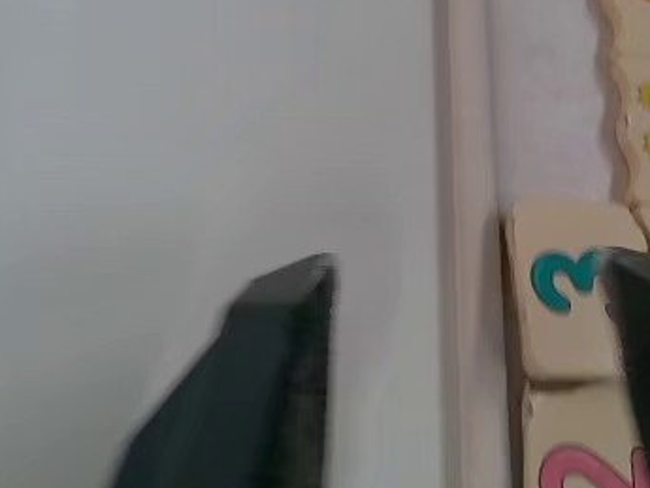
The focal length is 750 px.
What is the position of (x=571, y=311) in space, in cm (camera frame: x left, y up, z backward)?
(-4.7, -1.3, -13.9)

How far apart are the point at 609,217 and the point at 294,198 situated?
0.208ft

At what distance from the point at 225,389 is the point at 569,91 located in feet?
0.389

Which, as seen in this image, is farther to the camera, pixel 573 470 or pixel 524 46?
pixel 524 46

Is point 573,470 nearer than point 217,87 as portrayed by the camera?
Yes

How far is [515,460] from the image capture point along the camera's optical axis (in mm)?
134

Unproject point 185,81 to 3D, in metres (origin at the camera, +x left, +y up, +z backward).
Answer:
(0.029, 0.034, -0.157)

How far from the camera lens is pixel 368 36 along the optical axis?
0.162m

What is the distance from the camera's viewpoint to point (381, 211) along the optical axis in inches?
5.86

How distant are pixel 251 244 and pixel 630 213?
76 mm

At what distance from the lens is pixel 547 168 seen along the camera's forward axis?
15.1 cm

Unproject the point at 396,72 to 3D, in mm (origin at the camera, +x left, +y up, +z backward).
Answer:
(-15, 37, -160)

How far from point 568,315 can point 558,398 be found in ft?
0.051

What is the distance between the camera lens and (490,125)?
0.508 feet

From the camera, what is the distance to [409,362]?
0.139 meters

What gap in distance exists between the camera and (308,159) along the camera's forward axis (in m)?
0.152

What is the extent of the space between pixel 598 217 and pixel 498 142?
1.01 inches

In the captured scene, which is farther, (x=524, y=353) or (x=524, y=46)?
(x=524, y=46)

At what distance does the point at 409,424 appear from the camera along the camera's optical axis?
0.446 feet

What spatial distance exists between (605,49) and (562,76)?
0.53 inches

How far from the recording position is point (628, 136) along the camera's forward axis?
0.152m
